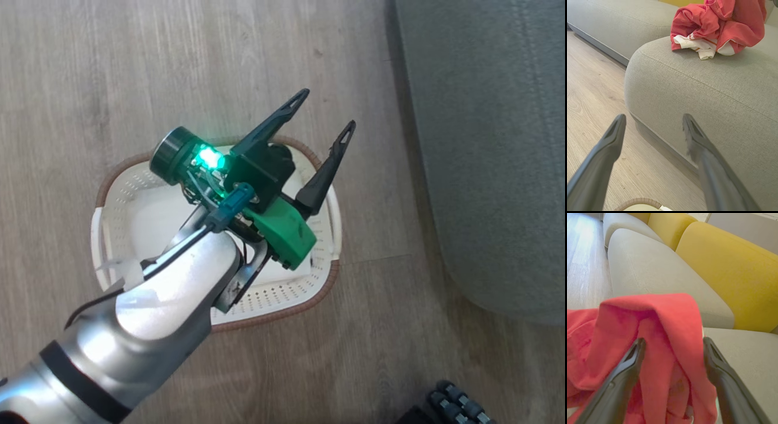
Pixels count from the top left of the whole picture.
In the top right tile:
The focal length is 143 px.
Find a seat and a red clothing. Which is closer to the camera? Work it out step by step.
Seat: pixel (735, 102), depth ≈ 28.2 cm
Red clothing: pixel (720, 26), depth ≈ 32.1 cm
Compare the depths: 28.2 < 32.1
Answer: seat
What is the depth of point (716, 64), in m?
0.337
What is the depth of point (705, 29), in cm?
31.7
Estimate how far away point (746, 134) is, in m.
0.271
